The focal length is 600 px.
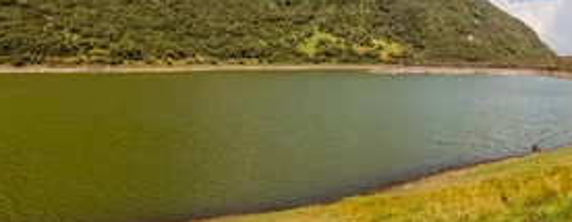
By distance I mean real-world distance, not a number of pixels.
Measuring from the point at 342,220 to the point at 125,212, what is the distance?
20.4m

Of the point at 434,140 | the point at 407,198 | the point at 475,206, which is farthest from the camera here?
the point at 434,140

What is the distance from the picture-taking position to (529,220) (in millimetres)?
14821

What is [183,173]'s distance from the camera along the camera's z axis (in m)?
55.1

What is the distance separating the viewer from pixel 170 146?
219 ft

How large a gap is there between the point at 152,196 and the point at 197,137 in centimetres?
2496

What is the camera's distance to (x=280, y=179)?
5413 centimetres

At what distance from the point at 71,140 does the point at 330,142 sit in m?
30.1

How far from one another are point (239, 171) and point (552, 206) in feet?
141

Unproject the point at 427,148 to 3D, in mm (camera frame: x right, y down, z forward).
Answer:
(16499, 4317, 70429)

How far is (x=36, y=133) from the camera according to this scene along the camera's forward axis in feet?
242

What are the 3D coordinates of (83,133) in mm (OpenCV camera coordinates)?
(-24725, 2766, 73790)

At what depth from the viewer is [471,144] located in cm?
7451

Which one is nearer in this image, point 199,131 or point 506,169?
point 506,169

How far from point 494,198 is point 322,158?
4429cm

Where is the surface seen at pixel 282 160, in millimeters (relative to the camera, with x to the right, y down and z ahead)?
(-331, 5002, 61103)

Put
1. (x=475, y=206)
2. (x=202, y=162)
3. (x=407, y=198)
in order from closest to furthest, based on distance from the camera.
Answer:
(x=475, y=206) < (x=407, y=198) < (x=202, y=162)

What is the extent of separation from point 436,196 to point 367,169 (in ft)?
102

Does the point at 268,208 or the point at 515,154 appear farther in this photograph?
the point at 515,154

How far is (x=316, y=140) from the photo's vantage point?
239 feet

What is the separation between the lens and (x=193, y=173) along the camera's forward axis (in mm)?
55342

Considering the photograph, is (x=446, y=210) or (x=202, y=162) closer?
(x=446, y=210)

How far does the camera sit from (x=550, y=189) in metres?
16.3
